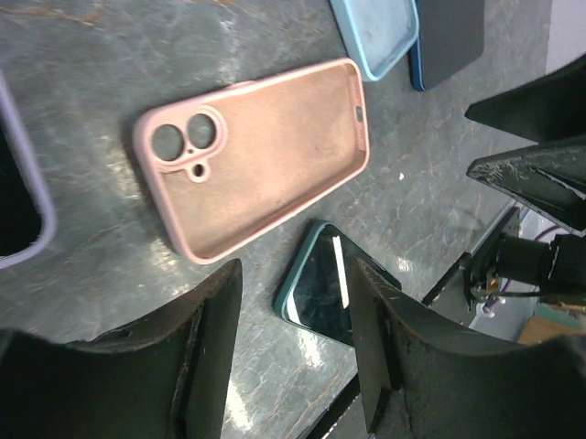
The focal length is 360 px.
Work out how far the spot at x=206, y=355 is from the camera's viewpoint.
0.092 m
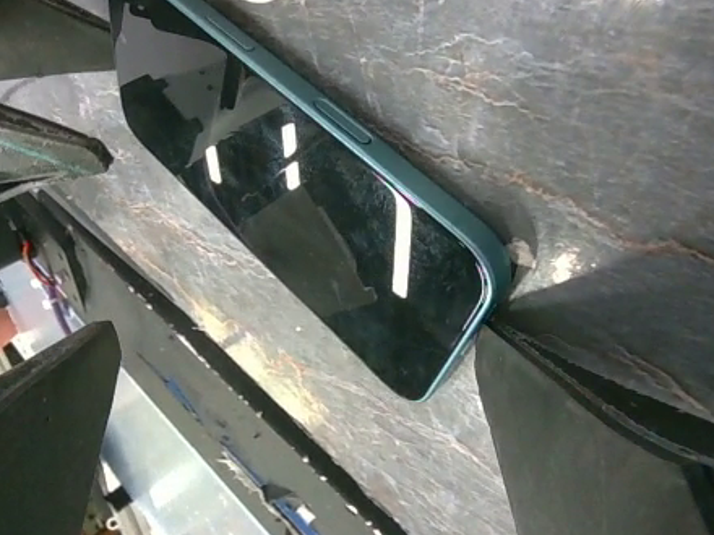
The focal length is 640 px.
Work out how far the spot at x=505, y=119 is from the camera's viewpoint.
0.121 m
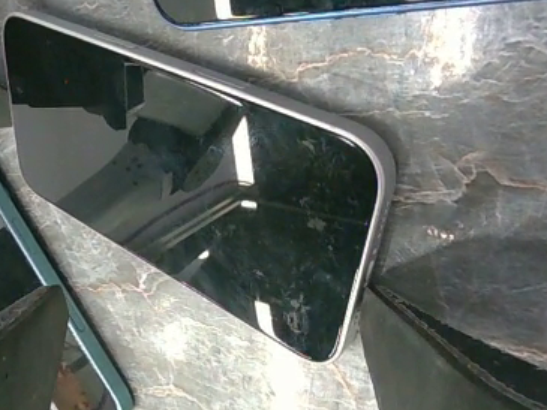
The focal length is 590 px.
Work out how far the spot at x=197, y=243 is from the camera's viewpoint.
0.178 m
